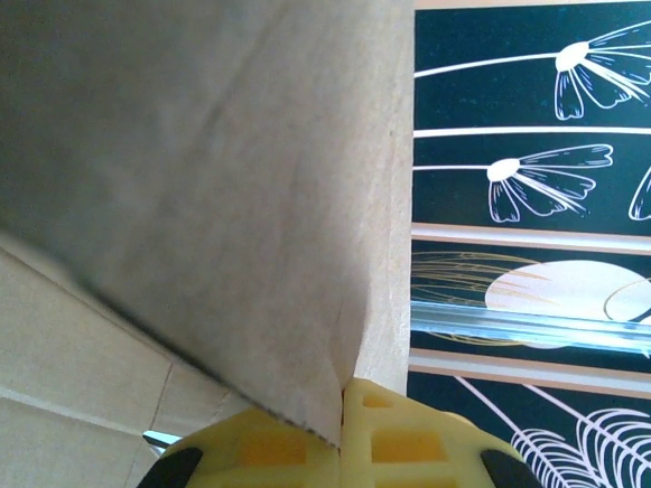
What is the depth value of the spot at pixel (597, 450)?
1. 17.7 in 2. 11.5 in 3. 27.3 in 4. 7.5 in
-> 3
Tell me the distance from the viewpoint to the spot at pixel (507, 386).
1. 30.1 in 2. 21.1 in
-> 1
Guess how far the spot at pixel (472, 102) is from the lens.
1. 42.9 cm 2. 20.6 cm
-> 1
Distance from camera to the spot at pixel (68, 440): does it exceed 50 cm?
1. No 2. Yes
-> 1
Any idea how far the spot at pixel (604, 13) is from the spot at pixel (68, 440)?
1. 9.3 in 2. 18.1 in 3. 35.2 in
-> 2
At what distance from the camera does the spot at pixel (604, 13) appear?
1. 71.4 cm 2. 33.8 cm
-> 2
